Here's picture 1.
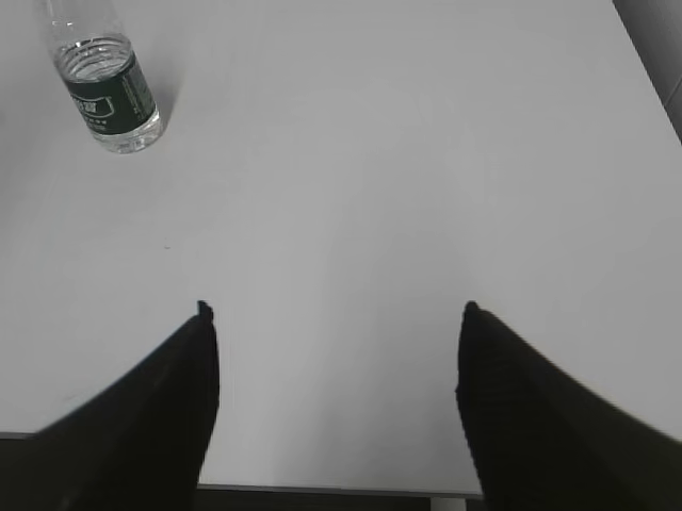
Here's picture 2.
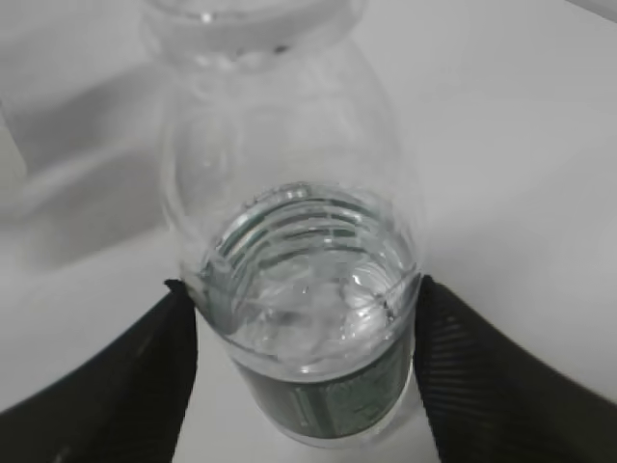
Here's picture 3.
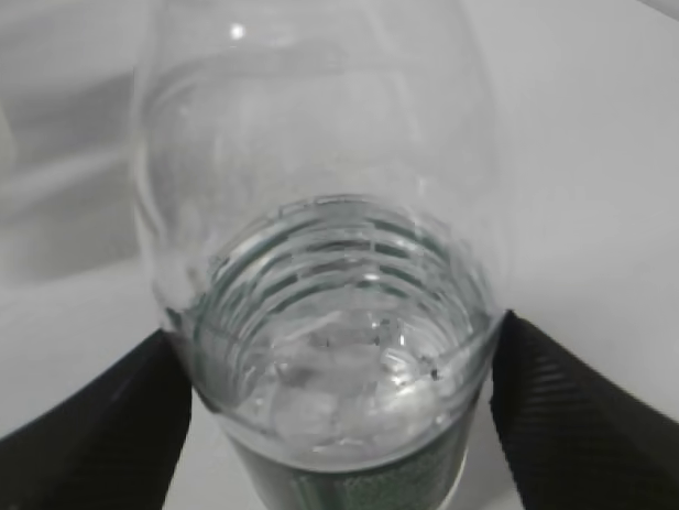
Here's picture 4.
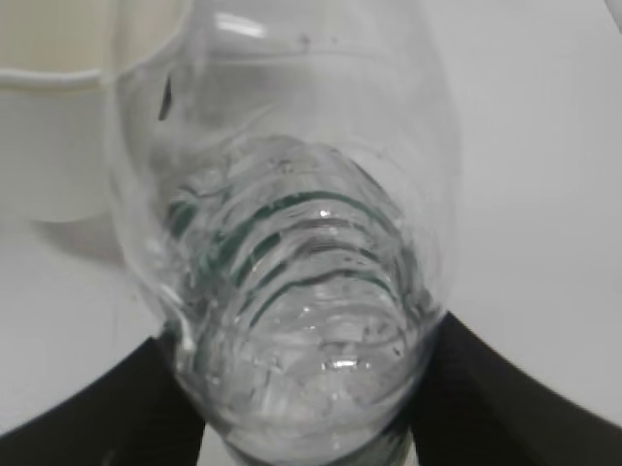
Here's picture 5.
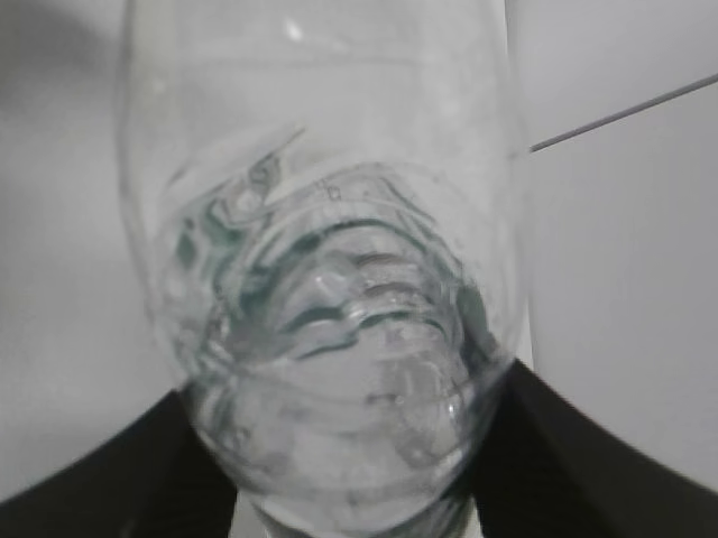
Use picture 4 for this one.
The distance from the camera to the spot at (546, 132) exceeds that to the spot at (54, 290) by 15.9 cm.
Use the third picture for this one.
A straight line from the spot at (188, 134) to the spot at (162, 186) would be 4.0 cm long.
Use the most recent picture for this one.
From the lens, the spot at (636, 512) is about 5.9 cm away.
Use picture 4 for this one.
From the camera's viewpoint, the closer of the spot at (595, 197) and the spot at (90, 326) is the spot at (90, 326).
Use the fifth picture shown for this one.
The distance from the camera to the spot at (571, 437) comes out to 7.8 cm.
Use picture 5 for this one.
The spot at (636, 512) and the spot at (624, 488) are 0.6 cm apart.
